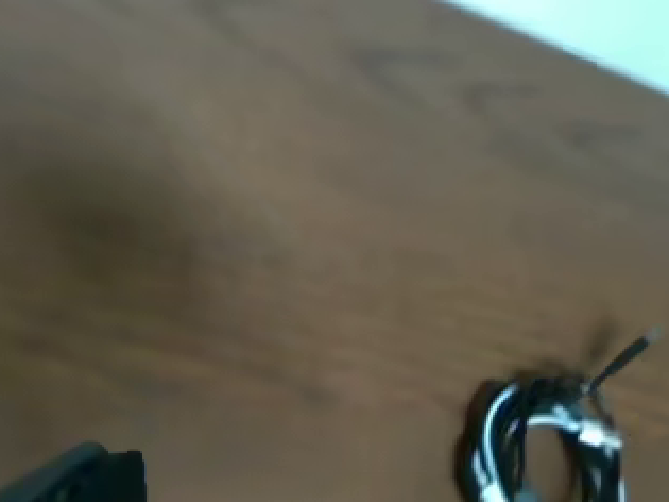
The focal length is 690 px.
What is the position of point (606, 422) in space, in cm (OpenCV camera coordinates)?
(17.1, 10.8, 41.5)

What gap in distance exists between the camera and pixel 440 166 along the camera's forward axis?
18.62 inches

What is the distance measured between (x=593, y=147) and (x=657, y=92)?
5.94 inches

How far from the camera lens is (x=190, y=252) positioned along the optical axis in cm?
37.0

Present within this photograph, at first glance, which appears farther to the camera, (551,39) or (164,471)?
(551,39)

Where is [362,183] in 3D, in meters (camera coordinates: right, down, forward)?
(0.019, -0.042, 0.437)

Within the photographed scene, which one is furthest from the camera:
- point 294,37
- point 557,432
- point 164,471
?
point 294,37

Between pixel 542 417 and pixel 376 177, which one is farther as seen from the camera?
pixel 376 177

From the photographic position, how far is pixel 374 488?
13.90 inches

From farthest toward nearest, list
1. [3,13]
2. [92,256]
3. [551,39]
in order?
1. [551,39]
2. [3,13]
3. [92,256]

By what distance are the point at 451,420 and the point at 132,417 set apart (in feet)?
0.555

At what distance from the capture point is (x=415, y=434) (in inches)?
14.76

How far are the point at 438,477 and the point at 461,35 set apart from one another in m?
0.348

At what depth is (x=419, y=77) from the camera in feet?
1.650

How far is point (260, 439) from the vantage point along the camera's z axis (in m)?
0.341

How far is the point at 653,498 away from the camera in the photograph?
1.381 feet

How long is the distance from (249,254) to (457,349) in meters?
0.136

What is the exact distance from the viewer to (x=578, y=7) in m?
0.564

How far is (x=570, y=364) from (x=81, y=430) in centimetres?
29.3

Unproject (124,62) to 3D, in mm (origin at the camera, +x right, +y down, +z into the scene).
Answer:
(-116, -106, 405)

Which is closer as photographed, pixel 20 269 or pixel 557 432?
pixel 20 269

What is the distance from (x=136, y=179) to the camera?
37.7 centimetres

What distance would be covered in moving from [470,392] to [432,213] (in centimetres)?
11.9
